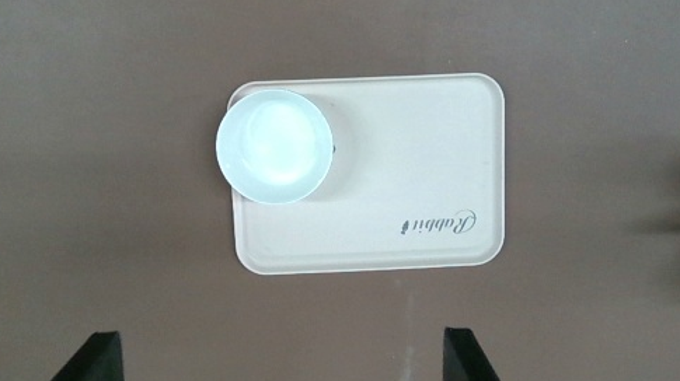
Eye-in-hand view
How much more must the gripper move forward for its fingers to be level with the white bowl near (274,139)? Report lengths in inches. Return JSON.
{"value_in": 16.8}
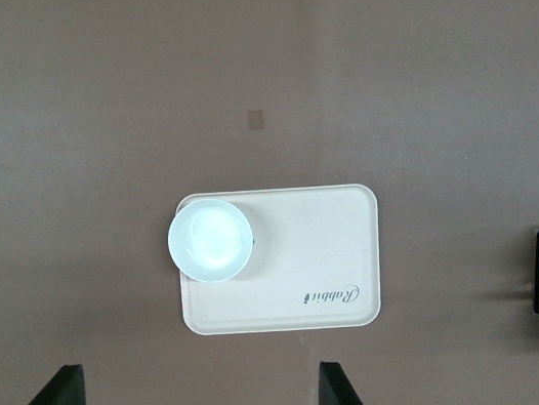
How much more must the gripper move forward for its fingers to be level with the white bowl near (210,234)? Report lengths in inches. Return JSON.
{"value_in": 17.0}
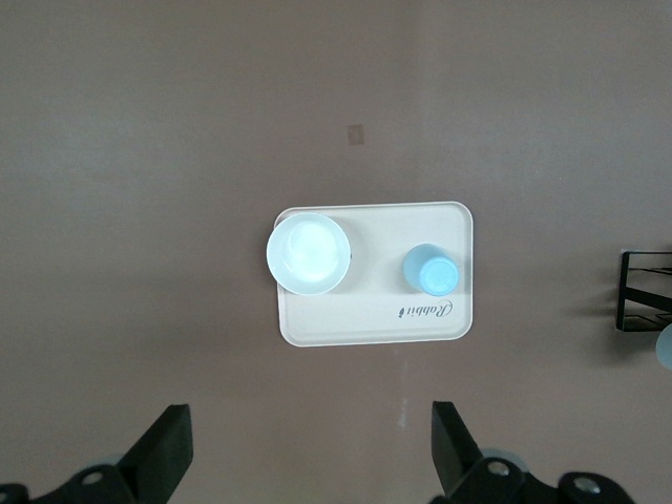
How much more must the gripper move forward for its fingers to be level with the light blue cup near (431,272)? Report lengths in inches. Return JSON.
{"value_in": 15.5}
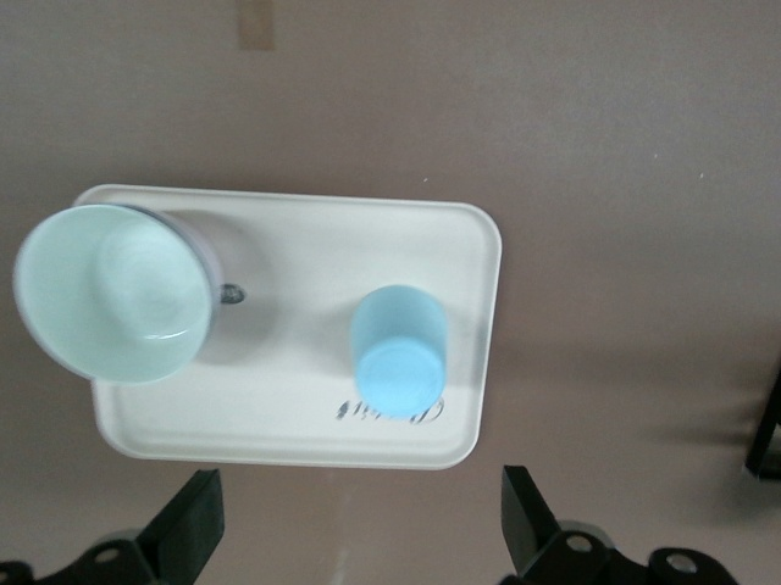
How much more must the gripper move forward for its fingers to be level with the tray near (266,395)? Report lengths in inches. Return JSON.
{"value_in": 8.4}
